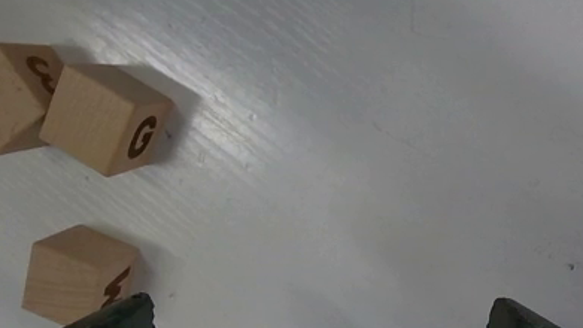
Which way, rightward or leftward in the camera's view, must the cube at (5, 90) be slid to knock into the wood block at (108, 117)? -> rightward
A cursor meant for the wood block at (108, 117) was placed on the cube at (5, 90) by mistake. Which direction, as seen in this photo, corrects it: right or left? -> right
